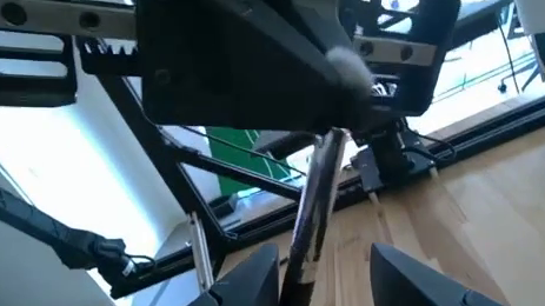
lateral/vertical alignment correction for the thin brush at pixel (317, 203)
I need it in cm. left: 0.5 and up: 2.0
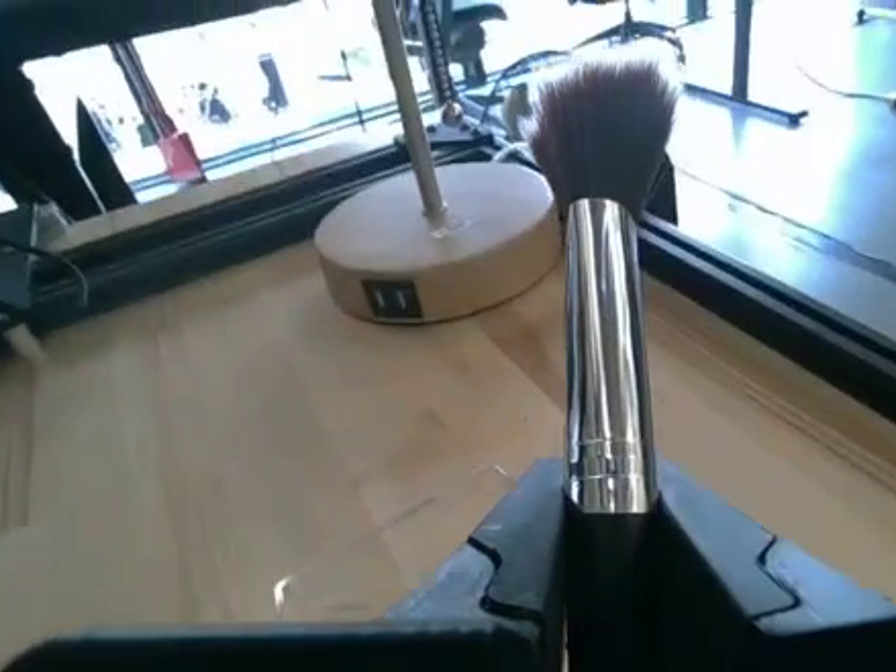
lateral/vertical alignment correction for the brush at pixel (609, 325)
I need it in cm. left: 0.1 and up: 2.7
